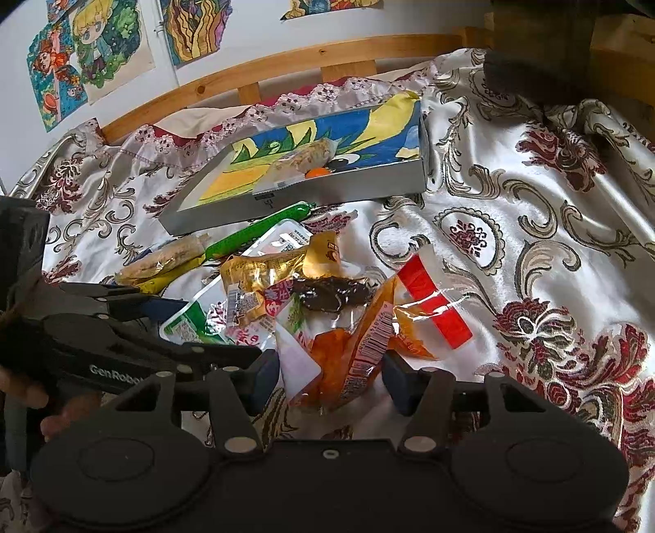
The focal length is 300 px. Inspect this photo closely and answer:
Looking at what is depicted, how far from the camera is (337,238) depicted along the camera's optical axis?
0.863 ft

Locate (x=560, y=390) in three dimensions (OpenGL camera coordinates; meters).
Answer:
(0.133, -0.063, -0.133)

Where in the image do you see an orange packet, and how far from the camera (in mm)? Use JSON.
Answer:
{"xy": [348, 356], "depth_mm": 124}

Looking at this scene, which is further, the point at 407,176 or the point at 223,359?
the point at 407,176

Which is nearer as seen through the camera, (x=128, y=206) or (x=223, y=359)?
(x=223, y=359)

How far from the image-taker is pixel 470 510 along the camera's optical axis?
0.120 ft

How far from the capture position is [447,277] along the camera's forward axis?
0.209 m

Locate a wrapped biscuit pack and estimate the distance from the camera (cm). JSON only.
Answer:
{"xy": [302, 160], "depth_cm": 31.2}

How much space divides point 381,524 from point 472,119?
38.2cm

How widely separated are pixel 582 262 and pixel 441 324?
161mm

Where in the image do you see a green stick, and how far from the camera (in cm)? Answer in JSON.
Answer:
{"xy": [253, 232], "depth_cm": 30.0}

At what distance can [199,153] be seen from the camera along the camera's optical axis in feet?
1.916

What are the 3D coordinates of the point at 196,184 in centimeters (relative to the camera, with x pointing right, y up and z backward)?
(-22.2, 16.3, -45.2)

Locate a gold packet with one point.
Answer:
(262, 265)

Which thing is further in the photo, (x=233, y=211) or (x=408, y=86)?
(x=408, y=86)

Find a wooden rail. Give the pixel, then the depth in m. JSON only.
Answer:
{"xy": [287, 60], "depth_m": 0.529}

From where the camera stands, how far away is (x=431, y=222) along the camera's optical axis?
24.5 centimetres

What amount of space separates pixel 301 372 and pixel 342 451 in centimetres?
6.8

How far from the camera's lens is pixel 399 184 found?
27.8cm

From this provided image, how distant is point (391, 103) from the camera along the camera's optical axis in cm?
42.3

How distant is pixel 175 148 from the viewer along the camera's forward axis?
52.4 centimetres

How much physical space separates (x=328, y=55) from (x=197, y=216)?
1.514 ft

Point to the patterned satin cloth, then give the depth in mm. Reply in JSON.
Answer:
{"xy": [531, 229], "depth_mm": 224}
